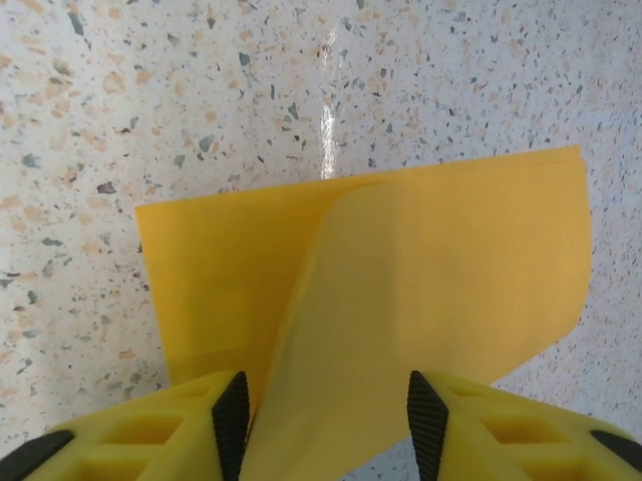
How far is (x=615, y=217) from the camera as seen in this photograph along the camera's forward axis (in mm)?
211

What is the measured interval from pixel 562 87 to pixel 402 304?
0.118 metres

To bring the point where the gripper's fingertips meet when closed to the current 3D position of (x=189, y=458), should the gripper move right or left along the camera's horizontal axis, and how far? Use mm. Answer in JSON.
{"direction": "left", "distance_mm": 21}

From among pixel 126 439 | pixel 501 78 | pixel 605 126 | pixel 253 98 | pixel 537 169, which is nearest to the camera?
pixel 126 439

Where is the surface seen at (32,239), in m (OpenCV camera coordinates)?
(-0.061, -0.001, 0.082)

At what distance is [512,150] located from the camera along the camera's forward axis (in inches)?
6.14

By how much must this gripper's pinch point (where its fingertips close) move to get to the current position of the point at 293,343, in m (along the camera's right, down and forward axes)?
(-0.010, -0.005, 0.025)

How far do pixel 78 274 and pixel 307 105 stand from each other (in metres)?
0.071

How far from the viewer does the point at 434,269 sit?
0.143 meters

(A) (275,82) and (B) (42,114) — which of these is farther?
(A) (275,82)

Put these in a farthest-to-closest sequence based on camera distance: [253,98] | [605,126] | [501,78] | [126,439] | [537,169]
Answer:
[605,126], [537,169], [501,78], [253,98], [126,439]

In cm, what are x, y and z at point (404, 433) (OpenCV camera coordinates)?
(3.2, 7.4, 15.4)

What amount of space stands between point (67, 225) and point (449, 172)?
11.7 cm

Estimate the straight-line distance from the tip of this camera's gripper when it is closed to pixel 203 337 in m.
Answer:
0.037

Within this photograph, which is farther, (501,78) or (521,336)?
(521,336)

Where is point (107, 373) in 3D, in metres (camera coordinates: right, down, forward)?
(-0.052, 0.031, 0.095)

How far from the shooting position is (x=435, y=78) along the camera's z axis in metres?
0.129

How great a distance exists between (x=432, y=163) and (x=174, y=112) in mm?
85

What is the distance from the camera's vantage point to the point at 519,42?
14.6 centimetres

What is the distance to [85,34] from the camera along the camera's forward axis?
8.0cm

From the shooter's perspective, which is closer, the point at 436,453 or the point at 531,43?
the point at 436,453

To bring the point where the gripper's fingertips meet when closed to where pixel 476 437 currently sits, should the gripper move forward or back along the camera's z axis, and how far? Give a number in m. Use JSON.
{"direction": "back", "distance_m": 0.033}

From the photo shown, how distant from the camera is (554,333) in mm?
198

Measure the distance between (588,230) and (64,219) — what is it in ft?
0.727

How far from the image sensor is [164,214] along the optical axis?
95 millimetres

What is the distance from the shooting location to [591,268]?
0.681ft

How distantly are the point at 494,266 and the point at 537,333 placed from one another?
2.18 inches
